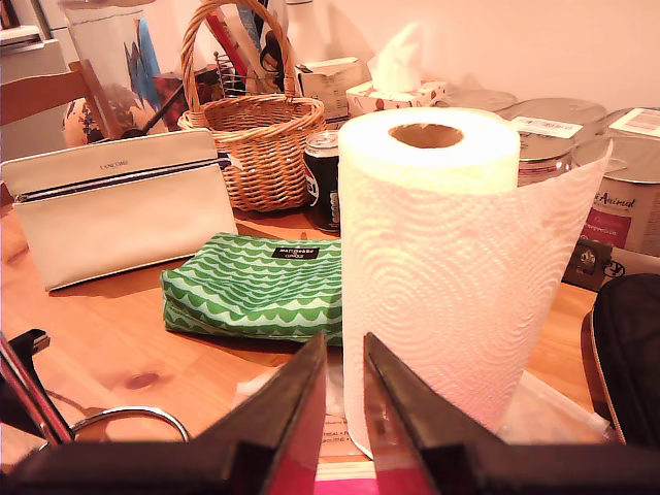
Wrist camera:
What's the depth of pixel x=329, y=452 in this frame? Estimated at 13.1 inches.
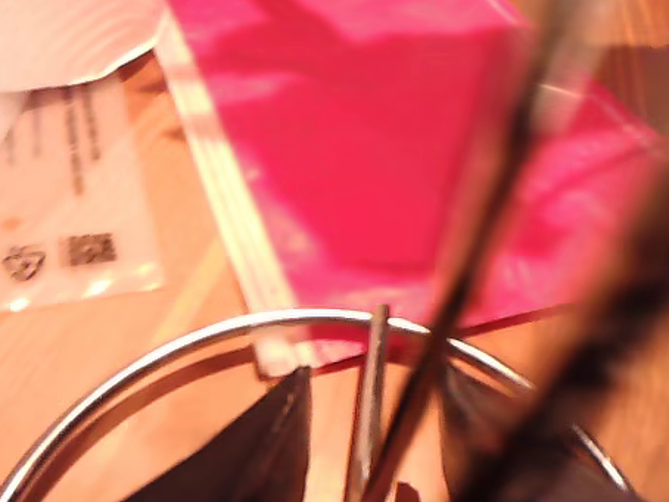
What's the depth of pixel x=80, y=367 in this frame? Estimated at 6.3 inches.
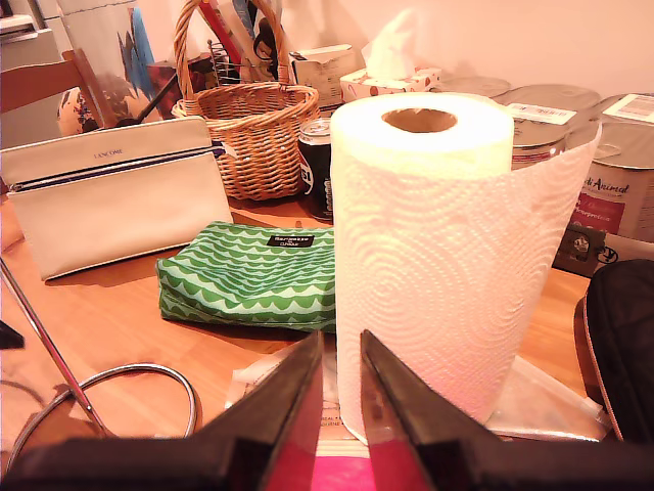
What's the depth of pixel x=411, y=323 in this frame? Estimated at 9.3 inches.
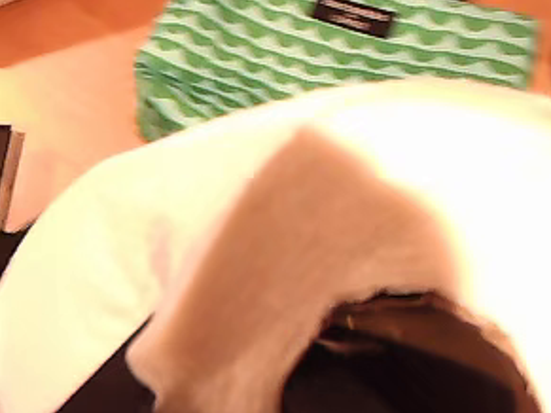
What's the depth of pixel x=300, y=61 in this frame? Estimated at 20.5 inches.
